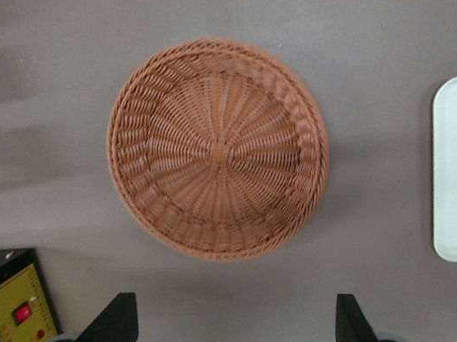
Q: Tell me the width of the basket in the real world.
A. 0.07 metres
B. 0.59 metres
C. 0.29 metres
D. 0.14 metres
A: C
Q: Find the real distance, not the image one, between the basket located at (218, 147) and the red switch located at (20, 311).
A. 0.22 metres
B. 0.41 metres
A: B
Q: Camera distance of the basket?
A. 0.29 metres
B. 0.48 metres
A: B
